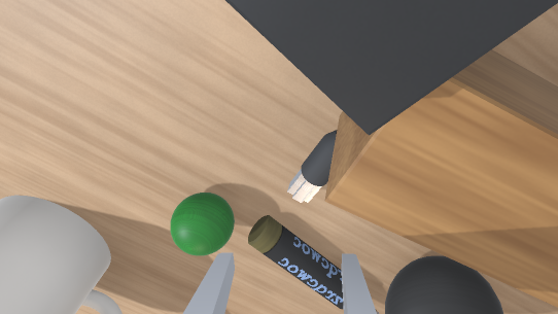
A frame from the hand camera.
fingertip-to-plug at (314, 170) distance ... 4.3 centimeters
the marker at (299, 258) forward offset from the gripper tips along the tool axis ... 4.8 centimeters
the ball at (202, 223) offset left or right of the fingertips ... 4.4 centimeters to the left
